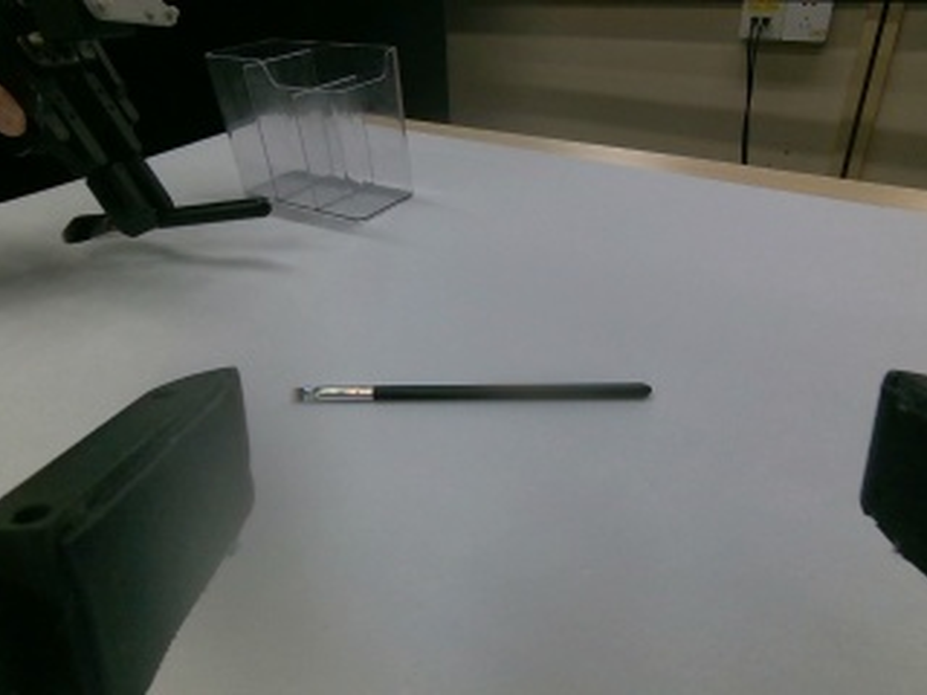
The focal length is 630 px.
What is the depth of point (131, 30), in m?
0.35
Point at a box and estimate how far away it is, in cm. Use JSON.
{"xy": [311, 123], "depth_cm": 39.7}
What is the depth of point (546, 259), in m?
0.36
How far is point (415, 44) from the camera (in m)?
1.29
